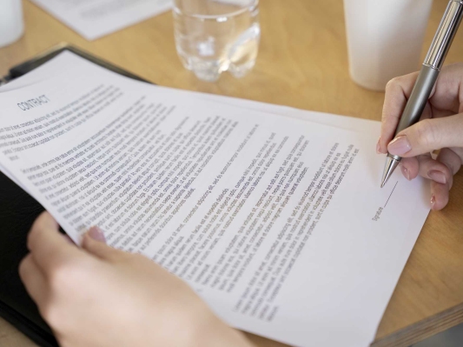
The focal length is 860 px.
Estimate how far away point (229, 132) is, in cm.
56.2
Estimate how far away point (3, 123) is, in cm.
54.0
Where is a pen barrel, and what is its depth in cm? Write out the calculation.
Pixel: (418, 97)
Endpoints: (395, 136), (433, 68)
Apparent size = √((433 - 395)² + (136 - 68)²) = 78 px
Physical size ≈ 4.7 cm
Distance from the camera = focal length × physical size / apparent size = 860 × 4.7 / 78 = 51.8 cm
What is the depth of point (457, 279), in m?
0.470
